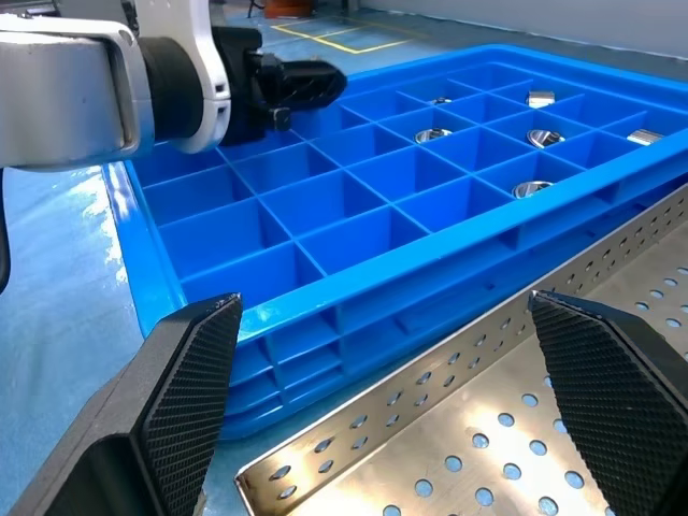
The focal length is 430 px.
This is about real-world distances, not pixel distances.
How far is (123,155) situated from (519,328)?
0.200 meters

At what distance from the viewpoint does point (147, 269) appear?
0.173m

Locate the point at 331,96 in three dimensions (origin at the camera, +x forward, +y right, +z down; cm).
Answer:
(26.9, -0.4, -10.1)

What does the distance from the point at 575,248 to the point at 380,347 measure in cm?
13.6

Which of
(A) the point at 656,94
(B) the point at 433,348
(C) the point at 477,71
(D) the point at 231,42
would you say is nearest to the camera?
(B) the point at 433,348

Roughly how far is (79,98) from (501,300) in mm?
218

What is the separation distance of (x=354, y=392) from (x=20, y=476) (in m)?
0.145

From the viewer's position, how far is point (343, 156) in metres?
0.324

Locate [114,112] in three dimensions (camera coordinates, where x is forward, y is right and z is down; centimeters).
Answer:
(18.4, -9.7, -6.3)

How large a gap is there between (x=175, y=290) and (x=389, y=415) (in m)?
0.097

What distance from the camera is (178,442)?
6.7 centimetres

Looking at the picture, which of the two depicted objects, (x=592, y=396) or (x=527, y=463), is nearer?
(x=592, y=396)

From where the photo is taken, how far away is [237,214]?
246 millimetres

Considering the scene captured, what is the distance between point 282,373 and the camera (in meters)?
0.168

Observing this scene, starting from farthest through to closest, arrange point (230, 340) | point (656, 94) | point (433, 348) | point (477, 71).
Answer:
point (477, 71) → point (656, 94) → point (433, 348) → point (230, 340)

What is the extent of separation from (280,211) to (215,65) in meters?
0.087

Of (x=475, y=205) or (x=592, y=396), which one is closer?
(x=592, y=396)

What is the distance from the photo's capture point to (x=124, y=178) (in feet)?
0.794

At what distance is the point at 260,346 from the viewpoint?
0.503 ft

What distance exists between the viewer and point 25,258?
1.008ft

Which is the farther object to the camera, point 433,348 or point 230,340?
point 433,348

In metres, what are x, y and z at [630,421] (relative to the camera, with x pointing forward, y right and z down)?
(0.069, 0.048, 0.027)

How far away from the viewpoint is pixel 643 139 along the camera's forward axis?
11.47 inches
